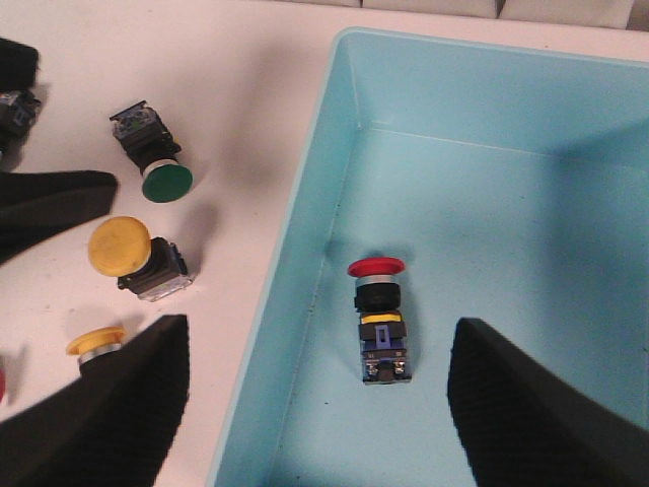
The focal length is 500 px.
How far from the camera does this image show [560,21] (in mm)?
420

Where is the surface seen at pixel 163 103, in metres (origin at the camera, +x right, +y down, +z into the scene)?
(-0.137, -0.111, 0.438)

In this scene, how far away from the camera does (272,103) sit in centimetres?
42.8

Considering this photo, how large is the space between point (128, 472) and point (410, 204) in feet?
1.04

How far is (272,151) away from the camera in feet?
1.35

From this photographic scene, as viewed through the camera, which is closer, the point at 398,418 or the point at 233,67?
the point at 398,418

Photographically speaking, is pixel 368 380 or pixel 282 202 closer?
pixel 368 380

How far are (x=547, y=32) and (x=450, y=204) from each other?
0.581ft

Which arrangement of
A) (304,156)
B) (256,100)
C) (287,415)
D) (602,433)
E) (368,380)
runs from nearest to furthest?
(602,433), (304,156), (368,380), (287,415), (256,100)

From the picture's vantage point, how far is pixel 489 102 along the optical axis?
34.0 centimetres

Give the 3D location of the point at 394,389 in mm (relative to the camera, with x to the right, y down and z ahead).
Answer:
(49, 105, 334)

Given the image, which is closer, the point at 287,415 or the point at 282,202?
the point at 287,415

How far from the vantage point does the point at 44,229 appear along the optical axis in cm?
20.1

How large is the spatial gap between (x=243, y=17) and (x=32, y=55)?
9.76 inches

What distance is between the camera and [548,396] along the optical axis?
8.1cm

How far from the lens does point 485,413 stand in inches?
3.82

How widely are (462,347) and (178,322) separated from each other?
0.06 meters

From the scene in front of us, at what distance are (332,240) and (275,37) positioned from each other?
203 millimetres

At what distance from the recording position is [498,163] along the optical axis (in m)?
0.38

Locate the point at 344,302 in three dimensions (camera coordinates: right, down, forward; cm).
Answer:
(1.7, 5.1, 35.7)

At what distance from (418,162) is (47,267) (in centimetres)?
30.1

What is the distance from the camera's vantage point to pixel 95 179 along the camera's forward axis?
0.21 m

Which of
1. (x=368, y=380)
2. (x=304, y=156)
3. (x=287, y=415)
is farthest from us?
(x=287, y=415)
